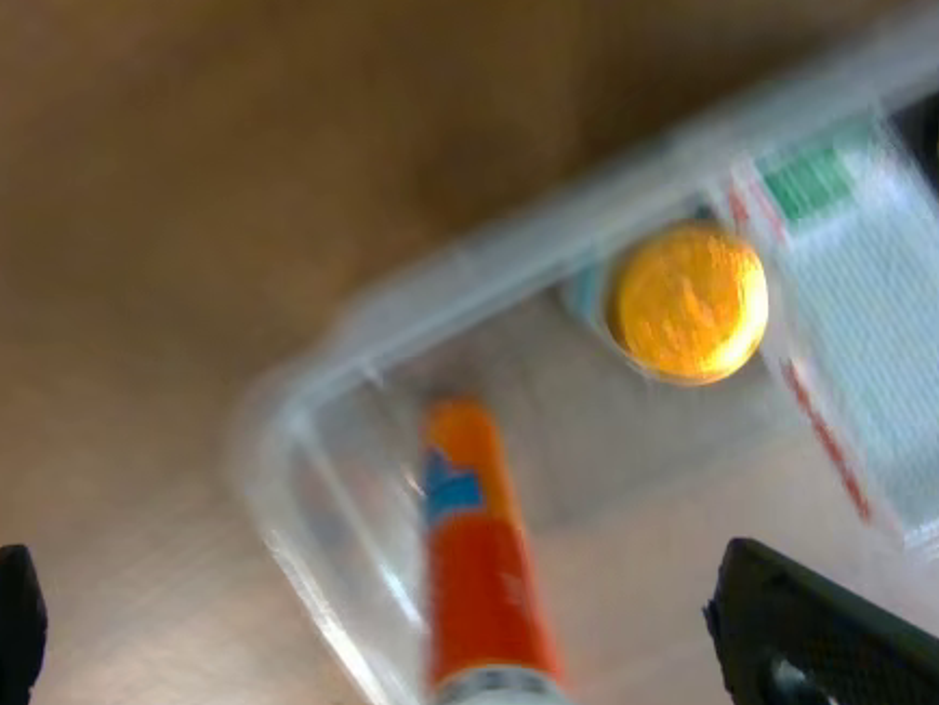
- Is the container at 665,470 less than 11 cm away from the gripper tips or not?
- no
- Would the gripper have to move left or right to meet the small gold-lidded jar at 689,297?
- right
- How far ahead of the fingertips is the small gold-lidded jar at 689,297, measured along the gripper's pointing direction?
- 9.8 cm
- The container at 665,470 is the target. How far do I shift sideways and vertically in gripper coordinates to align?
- 10.2 cm right; 8.4 cm down
